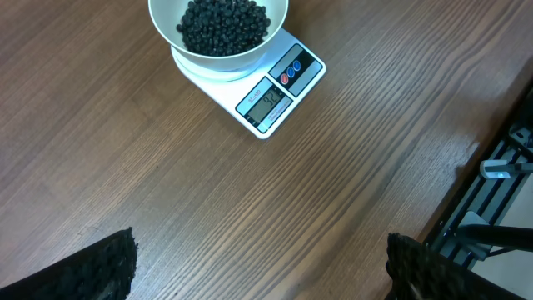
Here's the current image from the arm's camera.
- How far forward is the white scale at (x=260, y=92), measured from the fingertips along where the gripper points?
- about 31.1 centimeters
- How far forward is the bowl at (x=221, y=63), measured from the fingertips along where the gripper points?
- about 26.0 centimeters
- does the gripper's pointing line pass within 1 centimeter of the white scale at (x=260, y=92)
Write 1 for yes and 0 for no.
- 0
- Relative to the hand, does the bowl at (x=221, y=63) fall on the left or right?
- left
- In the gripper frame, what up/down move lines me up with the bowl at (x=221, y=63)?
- up by 2.4 centimeters
